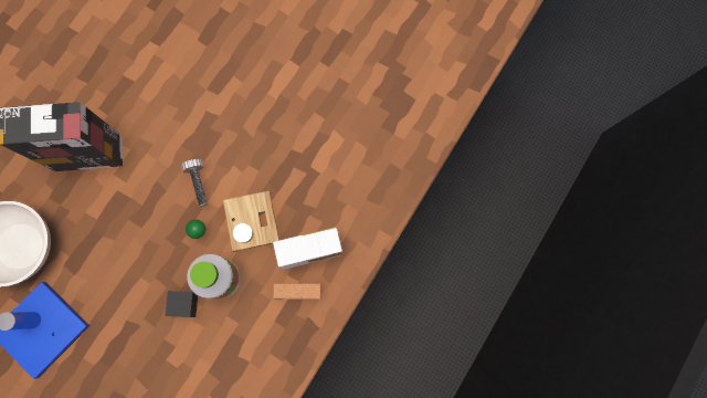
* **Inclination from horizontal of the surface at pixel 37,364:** 1 deg
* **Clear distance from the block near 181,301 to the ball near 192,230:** 0.07 m
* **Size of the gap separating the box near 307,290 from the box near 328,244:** 0.02 m
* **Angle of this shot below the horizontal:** 80 deg
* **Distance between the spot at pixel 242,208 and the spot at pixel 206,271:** 0.13 m
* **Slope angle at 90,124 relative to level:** 90 deg
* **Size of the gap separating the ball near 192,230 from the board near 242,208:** 0.03 m
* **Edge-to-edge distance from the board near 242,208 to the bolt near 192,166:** 0.02 m
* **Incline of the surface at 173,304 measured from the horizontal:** 0 deg
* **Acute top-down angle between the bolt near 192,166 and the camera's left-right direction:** 73 deg
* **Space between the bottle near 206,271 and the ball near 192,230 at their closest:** 0.03 m
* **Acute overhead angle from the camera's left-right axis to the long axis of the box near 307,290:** 0 deg
